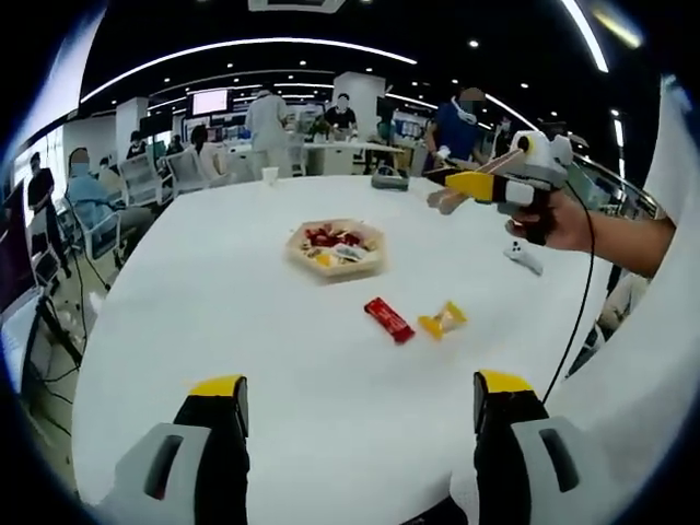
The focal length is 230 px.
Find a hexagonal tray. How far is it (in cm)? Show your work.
Location: (370, 234)
Edge pixels: (288, 252), (384, 243)
Size in pixels = √((384 − 288)² + (252 − 243)²) = 96 px
Actual size ≈ 20.5 cm
Distance from the camera = focal length × actual size / size in pixels = 230 × 20.5 / 96 = 49.1 cm
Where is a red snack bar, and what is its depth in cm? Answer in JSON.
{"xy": [377, 308], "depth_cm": 34.6}
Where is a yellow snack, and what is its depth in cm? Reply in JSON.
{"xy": [451, 317], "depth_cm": 33.4}
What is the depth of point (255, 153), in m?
2.04
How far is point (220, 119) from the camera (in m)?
4.29
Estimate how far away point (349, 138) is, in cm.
341.6
